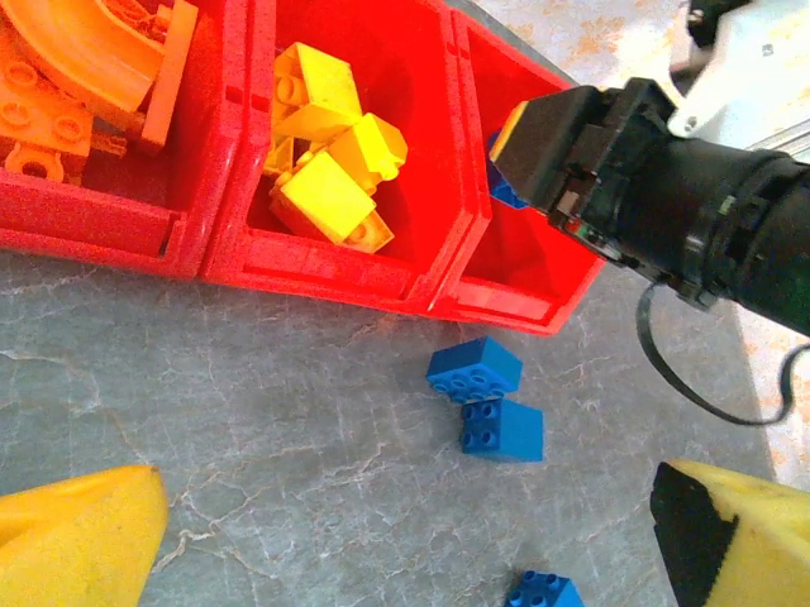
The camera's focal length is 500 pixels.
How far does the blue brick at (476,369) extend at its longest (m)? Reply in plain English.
Around 0.057 m, longest side.

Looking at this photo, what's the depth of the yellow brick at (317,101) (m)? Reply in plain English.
That's 0.236 m.

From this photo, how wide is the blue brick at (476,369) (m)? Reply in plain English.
Looks like 0.035 m.

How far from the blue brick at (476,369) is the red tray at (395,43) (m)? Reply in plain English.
The distance is about 0.202 m.

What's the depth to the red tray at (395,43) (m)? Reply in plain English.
0.301 m, roughly.

